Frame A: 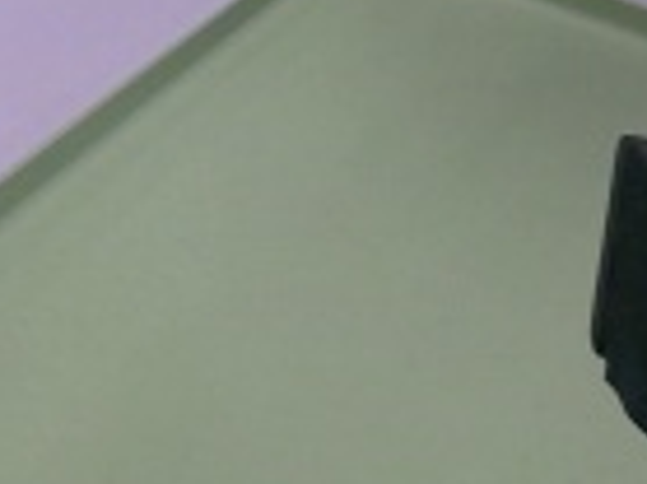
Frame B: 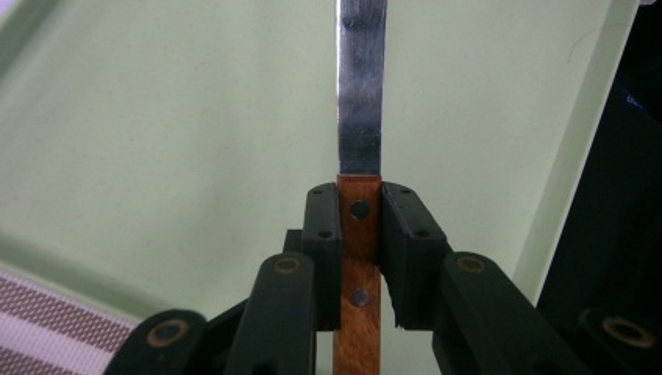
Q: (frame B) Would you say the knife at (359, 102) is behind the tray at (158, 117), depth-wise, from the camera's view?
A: no
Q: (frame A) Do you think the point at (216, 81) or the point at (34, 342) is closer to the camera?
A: point at (34, 342)
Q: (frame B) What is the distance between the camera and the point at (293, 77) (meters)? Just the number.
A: 0.171
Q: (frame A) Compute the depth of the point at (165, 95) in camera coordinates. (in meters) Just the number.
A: 0.359
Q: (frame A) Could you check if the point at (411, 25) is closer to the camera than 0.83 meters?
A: yes
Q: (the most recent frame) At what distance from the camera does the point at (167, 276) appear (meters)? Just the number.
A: 0.151
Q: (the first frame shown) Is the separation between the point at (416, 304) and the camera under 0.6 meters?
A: yes
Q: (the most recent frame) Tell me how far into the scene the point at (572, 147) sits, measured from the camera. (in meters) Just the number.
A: 0.204
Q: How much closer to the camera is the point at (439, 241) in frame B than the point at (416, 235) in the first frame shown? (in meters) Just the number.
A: 0.261
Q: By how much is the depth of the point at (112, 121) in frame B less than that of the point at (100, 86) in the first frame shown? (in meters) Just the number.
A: 0.215
